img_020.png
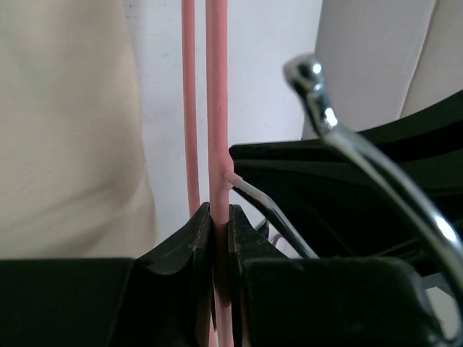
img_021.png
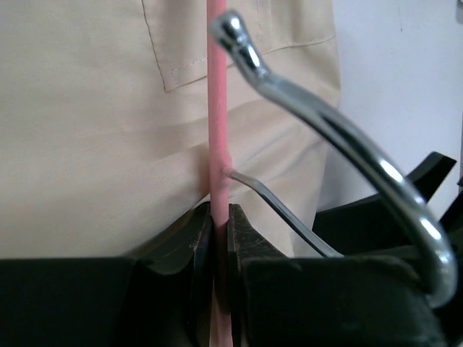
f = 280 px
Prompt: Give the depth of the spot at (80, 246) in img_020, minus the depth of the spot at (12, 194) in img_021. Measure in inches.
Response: 1.2

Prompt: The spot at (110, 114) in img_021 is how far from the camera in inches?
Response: 5.4

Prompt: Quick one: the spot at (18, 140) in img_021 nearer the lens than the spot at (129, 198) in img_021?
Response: yes

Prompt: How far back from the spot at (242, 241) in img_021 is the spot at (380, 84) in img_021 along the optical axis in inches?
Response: 7.4

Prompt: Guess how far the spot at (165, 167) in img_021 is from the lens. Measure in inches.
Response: 6.0

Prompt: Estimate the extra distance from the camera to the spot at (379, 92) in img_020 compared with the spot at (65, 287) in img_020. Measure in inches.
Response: 18.3

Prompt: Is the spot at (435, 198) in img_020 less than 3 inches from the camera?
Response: no

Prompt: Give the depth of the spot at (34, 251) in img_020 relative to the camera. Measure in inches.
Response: 5.3

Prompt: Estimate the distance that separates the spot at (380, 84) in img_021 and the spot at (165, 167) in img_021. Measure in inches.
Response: 9.4

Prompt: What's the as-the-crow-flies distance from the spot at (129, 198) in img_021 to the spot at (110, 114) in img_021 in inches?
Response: 1.7

